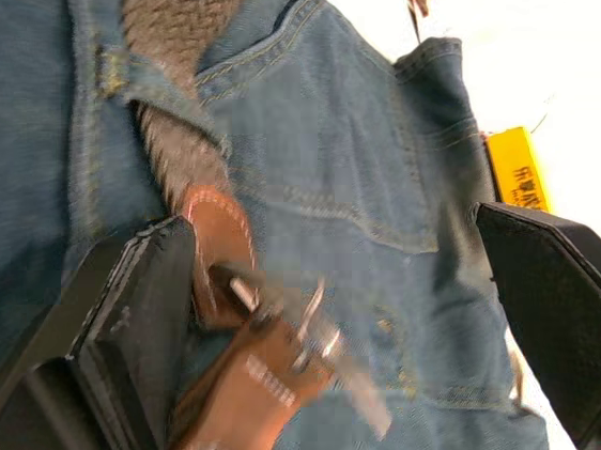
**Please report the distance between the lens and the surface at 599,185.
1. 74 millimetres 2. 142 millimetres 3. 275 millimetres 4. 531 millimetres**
4. 531 millimetres

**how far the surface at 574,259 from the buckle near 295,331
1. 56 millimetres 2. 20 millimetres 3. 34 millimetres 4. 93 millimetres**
1. 56 millimetres

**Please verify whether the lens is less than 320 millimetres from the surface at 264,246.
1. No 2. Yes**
2. Yes

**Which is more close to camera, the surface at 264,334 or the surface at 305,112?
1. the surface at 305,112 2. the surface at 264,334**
2. the surface at 264,334

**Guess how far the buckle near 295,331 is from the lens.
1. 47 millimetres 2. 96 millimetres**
2. 96 millimetres

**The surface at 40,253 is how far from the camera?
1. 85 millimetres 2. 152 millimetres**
1. 85 millimetres

